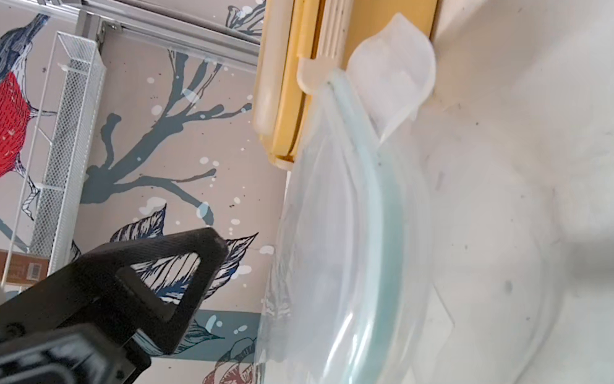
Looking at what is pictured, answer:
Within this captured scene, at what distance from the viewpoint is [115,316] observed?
8.81 inches

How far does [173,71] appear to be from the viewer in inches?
34.02

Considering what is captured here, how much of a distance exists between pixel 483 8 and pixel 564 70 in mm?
77

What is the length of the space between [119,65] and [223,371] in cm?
54.8

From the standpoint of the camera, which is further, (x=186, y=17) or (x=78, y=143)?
(x=186, y=17)

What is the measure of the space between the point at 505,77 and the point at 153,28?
796mm

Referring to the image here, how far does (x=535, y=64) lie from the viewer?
0.14 metres

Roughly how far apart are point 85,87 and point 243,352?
0.49 meters

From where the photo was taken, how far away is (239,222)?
82.0cm

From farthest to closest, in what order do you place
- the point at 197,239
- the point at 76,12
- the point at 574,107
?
1. the point at 76,12
2. the point at 197,239
3. the point at 574,107

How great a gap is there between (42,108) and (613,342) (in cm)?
89.3

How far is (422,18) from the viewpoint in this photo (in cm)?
22.3

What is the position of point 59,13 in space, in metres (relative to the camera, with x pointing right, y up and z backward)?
(-0.410, 0.273, -0.835)

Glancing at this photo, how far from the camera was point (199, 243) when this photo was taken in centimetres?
21.4

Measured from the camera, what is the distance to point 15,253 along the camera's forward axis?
655 mm

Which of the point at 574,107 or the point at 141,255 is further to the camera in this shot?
the point at 141,255

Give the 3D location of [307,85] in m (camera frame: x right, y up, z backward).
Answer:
(0.002, 0.045, -0.207)

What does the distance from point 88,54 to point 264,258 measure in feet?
1.34

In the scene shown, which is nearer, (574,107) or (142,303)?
(574,107)

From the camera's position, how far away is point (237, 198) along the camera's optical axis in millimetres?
830

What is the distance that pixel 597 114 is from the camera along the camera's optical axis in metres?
0.11

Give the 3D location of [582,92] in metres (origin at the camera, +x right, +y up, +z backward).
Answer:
(0.081, 0.027, -0.116)

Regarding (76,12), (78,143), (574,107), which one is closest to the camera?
(574,107)
